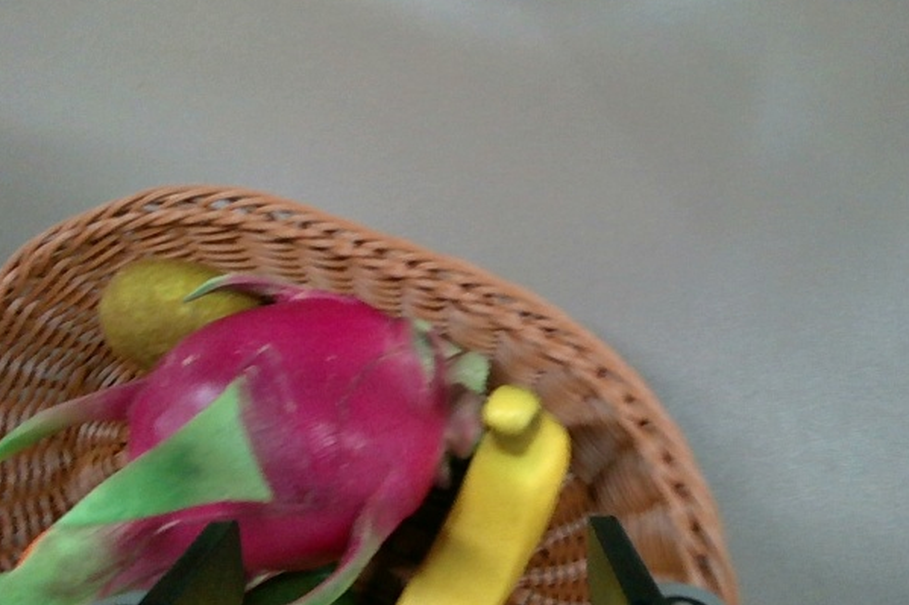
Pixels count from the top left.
- TCP to the basket located at <37, 354> along tool axis (cm): 11.2
- Up/down (gripper camera) from the tool axis to the basket located at <37, 354>: up
- lateral correction for the basket located at <37, 354> (cm; positive means right): -18.2
